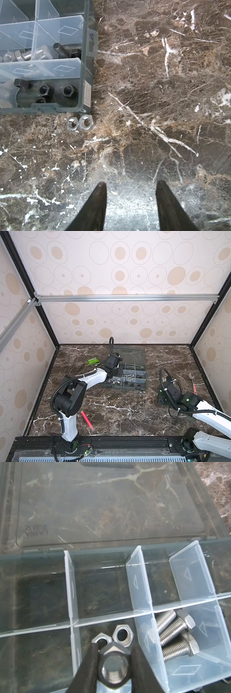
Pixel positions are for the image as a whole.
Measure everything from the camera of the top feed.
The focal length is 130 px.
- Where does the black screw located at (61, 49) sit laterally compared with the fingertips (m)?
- That's 0.114 m left.
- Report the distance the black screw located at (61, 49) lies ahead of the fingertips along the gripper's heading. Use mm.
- Approximately 176 mm.
